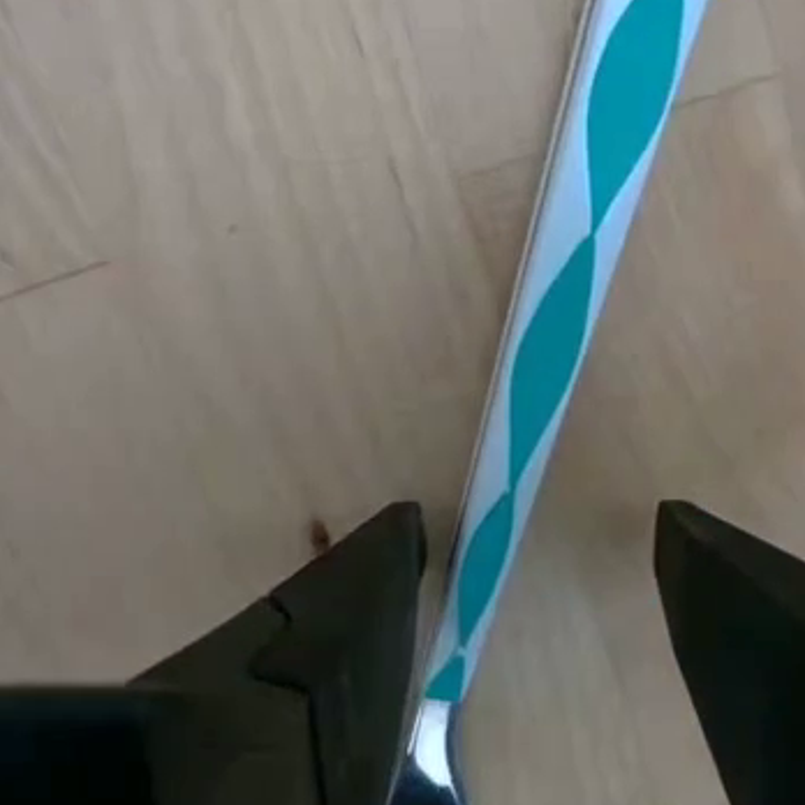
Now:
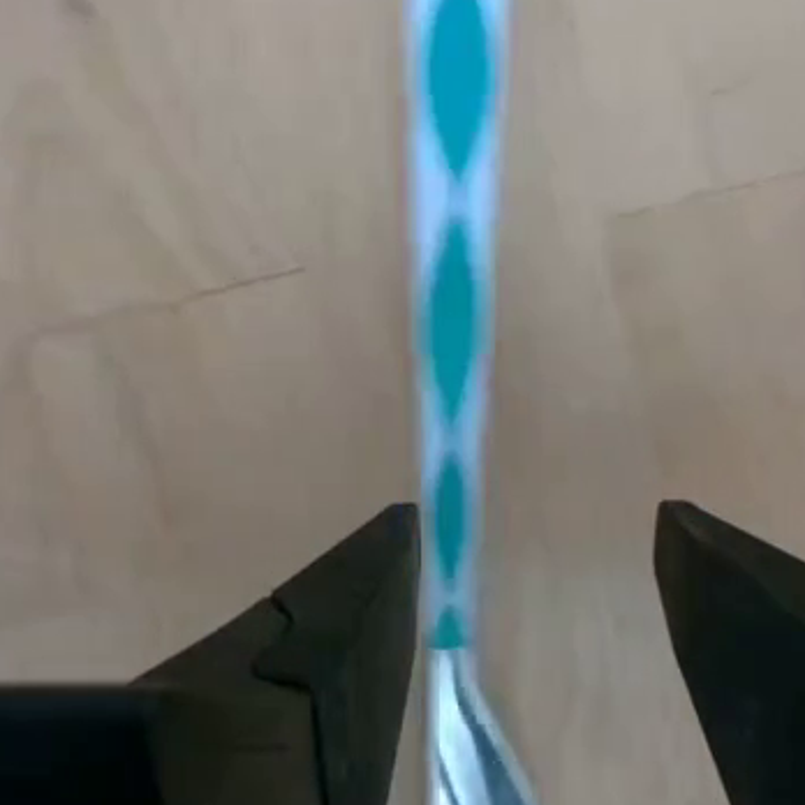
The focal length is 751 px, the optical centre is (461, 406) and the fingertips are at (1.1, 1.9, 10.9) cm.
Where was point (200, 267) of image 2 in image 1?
out of view
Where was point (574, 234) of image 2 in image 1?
[420, 193]
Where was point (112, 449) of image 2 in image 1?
out of view
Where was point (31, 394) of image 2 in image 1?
out of view
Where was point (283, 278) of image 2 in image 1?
[84, 275]
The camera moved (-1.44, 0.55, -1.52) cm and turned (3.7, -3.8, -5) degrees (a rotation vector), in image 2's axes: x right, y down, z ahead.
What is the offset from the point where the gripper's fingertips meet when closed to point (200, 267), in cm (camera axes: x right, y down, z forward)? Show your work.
Match in image 1: out of view, so can't triangulate
Estimated depth ≈ 12.0 cm
Right of the camera = (x - centre x) * depth / focal length = (200 - 461) * 12.0 / 751 = -4.2 cm
Down from the camera = (y - centre y) * depth / focal length = (267 - 406) * 12.0 / 751 = -2.2 cm
Offset = (right, down, depth) - fingertips = (-4.2, -2.2, 12.0) - (1.1, 1.9, 10.9) = (-5.3, -4.1, 1.1) cm
Between the fingers? no
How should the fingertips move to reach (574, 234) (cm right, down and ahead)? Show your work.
Match in image 1: (420, 193)
Lens distortion: small
Corrected for the turn = (420, 193) rotated by (-3.7, 3.8, 5) degrees = (486, 244)
Shift in x = 486 - 574 = -88 px
Pixels from centre = 486 - 461 = 25 px
Depth = (focal length * move right - pixels from centre * move ahead) / shift = (751 * (-1.44) - 25 * (-1.52)) / (-88) = (-1081.44 - (-38)) / (-88) = -1043.44 / (-88) = 11.9 cm
Right of the camera = (x - centre x) * depth / focal length = (574 - 461) * 11.9 / 751 = 1.8 cm
Down from the camera = (y - centre y) * depth / focal length = (234 - 406) * 11.9 / 751 = -2.7 cm
Offset = (right, down, depth) - fingertips = (1.8, -2.7, 11.9) - (1.1, 1.9, 10.9) = (0.7, -4.6, 1.0) cm
Between the fingers? no
